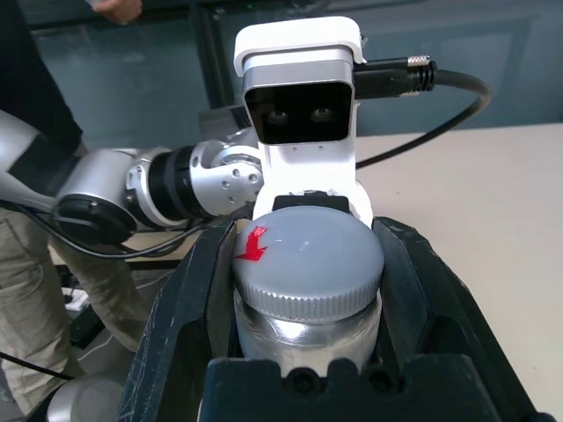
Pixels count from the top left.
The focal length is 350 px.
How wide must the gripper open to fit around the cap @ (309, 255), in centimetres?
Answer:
5
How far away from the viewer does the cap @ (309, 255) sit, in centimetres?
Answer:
11
